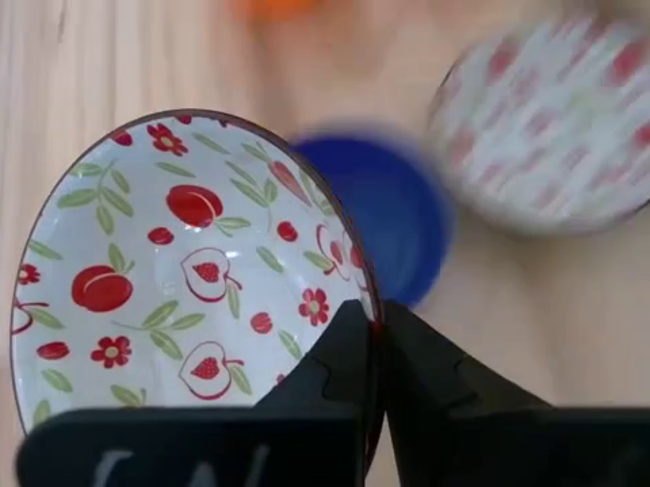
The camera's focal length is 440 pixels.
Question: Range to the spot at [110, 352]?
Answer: Roughly 0.145 m from the viewpoint.

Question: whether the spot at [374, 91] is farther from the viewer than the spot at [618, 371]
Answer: Yes

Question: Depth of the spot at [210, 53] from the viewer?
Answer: The spot at [210, 53] sits about 0.344 m away.

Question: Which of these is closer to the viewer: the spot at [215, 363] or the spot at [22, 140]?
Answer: The spot at [215, 363] is in front.

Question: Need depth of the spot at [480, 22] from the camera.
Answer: That's 0.307 m.

